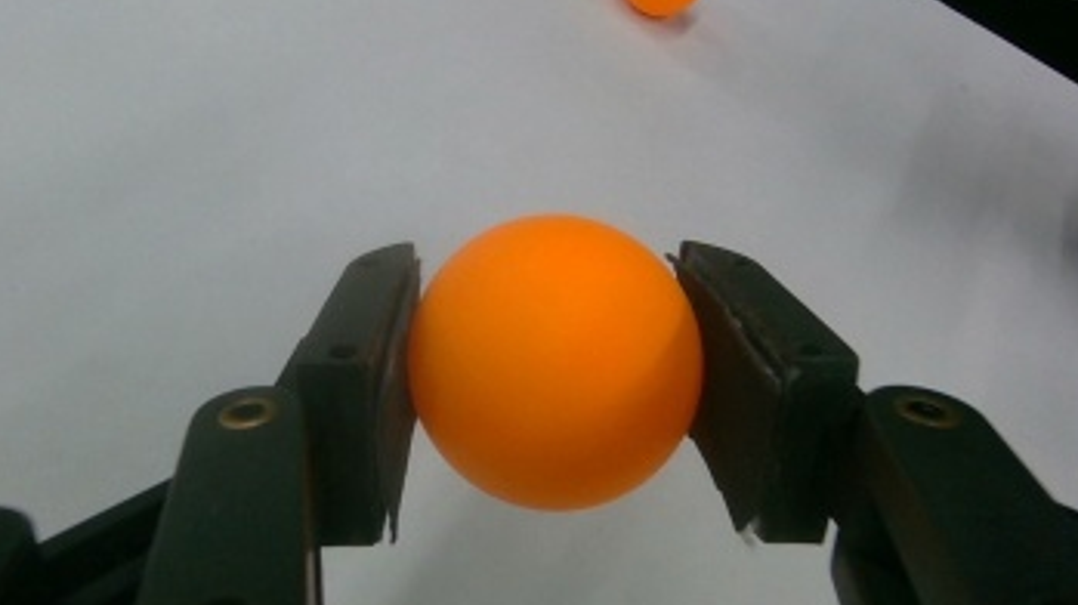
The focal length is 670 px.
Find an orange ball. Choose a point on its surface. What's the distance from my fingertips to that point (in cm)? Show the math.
Where the fingertips would meet: pixel (539, 301), depth ≈ 11.4 cm
Orange ball: pixel (557, 368), depth ≈ 6.7 cm
Forward = object depth - fingertip depth = 6.7 - 11.4 = -4.7 cm
Right of the fingertips ≈ -0.2 cm
Down from the fingertips ≈ 0.4 cm
Straight-line distance = √(forward² + right² + down²) = √((-4.7)² + (-0.2)² + 0.4²) = 4.7 cm
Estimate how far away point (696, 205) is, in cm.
26.4
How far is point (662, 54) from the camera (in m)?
0.316
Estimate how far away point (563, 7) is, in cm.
31.7
